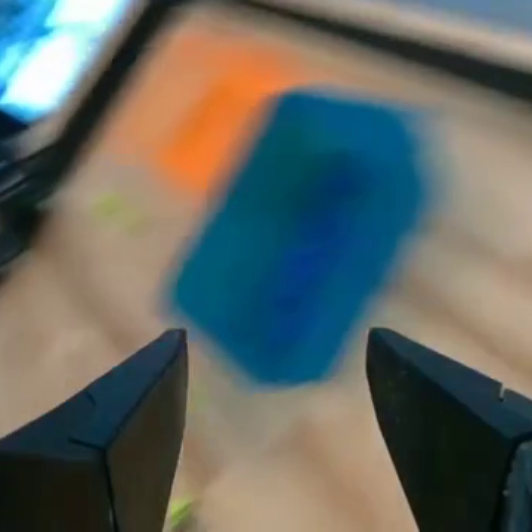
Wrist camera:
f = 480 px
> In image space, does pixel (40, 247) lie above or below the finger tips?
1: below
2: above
2
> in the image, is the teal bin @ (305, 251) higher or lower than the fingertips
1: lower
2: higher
2
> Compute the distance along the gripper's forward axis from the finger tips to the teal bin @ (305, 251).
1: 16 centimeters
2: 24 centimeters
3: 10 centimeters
2
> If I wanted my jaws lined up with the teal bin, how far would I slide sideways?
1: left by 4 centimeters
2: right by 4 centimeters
2
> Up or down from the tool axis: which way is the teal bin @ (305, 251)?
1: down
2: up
1
